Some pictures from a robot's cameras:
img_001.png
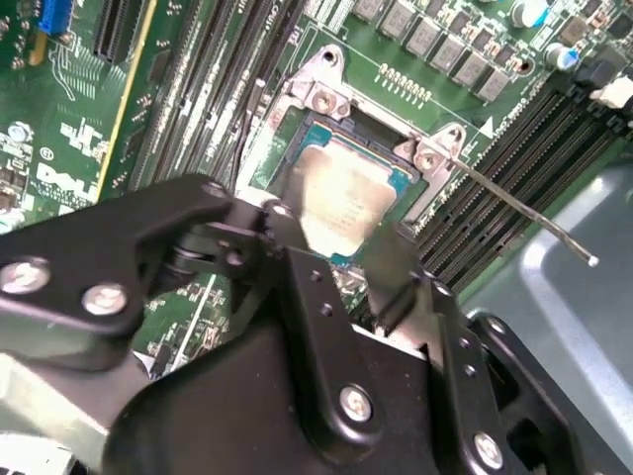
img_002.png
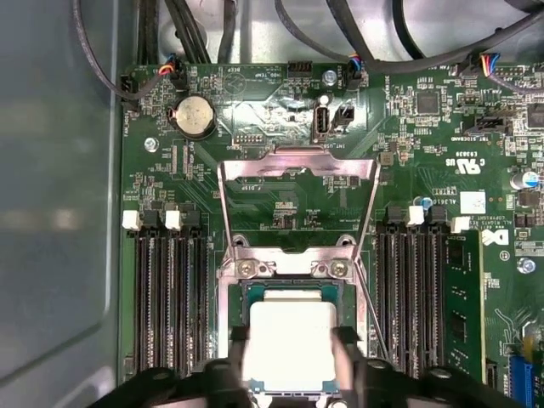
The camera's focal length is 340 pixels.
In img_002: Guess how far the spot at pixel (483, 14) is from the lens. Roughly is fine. roughly 0.19 m
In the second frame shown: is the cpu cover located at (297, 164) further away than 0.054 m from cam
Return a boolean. true
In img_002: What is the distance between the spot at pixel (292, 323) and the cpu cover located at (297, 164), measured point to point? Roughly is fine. roughly 0.08 m
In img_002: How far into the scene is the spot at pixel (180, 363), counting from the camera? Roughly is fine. roughly 0.17 m
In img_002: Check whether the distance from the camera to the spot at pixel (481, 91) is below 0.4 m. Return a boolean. true
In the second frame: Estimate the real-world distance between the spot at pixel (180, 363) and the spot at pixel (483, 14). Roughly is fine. roughly 0.26 m
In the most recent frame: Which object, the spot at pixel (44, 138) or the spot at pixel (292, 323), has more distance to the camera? the spot at pixel (292, 323)
